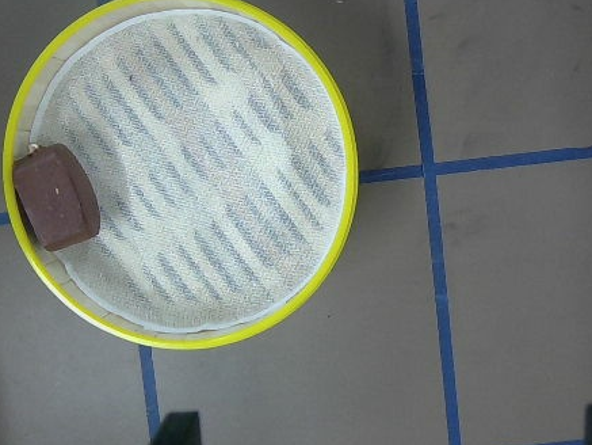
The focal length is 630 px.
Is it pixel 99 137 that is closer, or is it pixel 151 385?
pixel 99 137

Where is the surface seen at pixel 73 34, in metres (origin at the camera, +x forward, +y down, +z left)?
(0.396, -0.117, 0.138)

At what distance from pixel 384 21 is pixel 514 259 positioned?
0.22 m

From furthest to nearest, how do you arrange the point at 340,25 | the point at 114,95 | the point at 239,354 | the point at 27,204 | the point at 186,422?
the point at 239,354, the point at 340,25, the point at 114,95, the point at 27,204, the point at 186,422

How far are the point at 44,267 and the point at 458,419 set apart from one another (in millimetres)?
337

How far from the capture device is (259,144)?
418 mm

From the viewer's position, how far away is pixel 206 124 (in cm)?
42.0

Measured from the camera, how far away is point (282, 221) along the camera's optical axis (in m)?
0.42

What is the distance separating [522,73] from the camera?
0.48 metres

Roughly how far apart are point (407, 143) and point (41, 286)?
31.8 cm

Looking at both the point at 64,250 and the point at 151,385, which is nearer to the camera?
the point at 64,250

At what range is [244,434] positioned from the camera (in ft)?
1.75

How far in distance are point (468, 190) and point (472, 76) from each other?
90mm

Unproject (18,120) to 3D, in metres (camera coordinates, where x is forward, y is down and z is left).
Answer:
(0.415, -0.066, 0.178)

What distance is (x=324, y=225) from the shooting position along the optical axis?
41.6cm

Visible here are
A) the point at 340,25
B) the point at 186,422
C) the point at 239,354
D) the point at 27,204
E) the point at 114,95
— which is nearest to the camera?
the point at 186,422

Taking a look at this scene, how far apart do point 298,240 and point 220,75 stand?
121 mm

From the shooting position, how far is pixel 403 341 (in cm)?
51.3

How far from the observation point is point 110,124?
0.43 metres

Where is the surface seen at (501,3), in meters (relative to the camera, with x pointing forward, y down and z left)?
(0.477, -0.172, -0.161)

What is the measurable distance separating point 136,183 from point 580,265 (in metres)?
0.35

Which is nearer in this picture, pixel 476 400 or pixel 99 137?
pixel 99 137

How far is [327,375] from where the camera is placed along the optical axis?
1.709 ft
